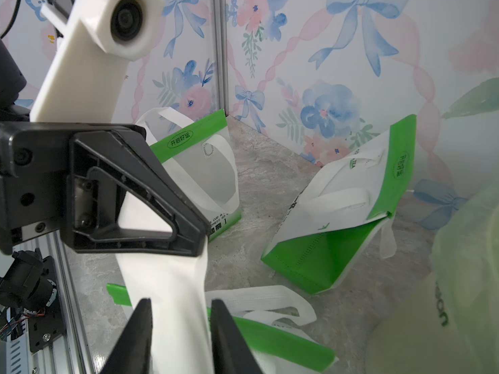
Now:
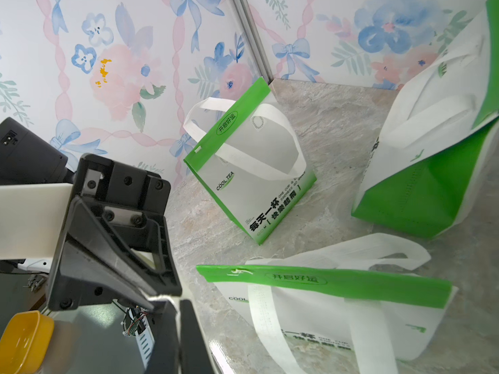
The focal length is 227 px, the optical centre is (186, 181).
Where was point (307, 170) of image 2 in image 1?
[237, 209]
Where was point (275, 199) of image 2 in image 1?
hidden
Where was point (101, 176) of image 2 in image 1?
moved
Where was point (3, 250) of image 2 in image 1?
moved
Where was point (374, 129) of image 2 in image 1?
[293, 190]
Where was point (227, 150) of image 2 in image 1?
[172, 165]
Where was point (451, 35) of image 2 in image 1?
[360, 139]
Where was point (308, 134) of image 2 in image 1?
[244, 175]
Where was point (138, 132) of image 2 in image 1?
hidden
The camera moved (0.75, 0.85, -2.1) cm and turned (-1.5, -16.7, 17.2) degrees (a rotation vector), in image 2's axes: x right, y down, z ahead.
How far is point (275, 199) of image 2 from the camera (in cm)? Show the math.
Match in image 1: hidden, so can't triangulate
Depth by eye ≈ 49.0 cm
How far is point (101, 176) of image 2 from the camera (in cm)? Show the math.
Match in image 1: it moved, so can't triangulate
Depth by eye ≈ 16.3 cm
